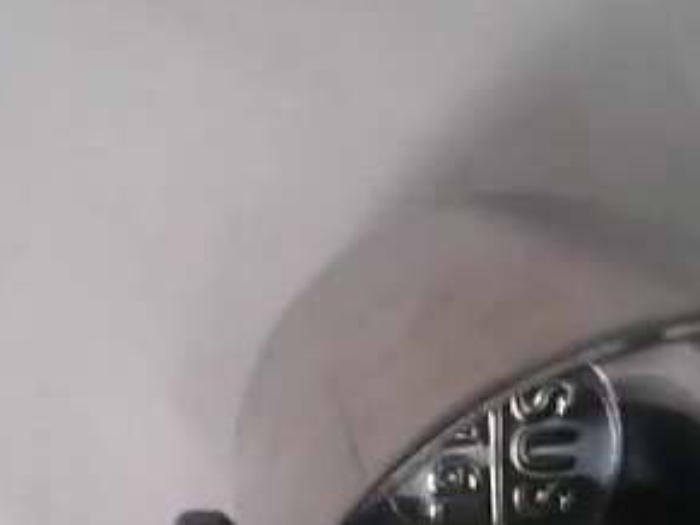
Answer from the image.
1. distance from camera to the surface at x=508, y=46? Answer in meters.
0.191
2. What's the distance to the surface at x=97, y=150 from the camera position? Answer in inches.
6.7
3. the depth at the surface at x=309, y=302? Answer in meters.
0.180
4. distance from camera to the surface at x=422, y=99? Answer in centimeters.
18.7
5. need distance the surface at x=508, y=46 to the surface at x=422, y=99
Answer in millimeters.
17
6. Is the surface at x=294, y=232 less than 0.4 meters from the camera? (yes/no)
Yes
